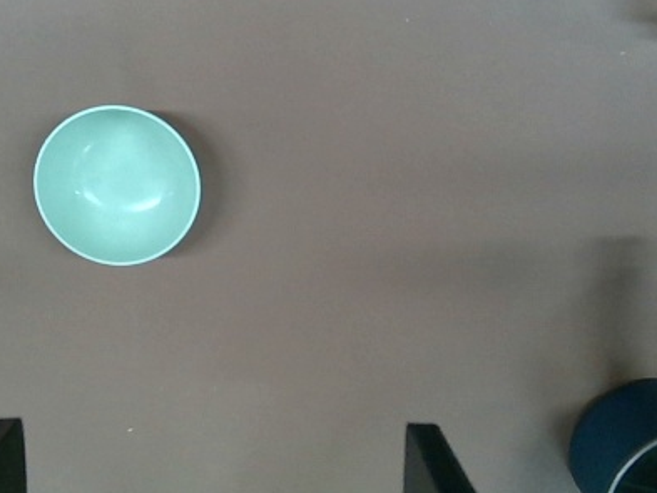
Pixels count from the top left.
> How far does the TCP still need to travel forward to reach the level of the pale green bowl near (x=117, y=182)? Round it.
43 centimeters
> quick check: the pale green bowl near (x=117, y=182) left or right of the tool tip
left
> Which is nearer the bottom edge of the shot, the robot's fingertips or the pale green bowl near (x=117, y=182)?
the robot's fingertips
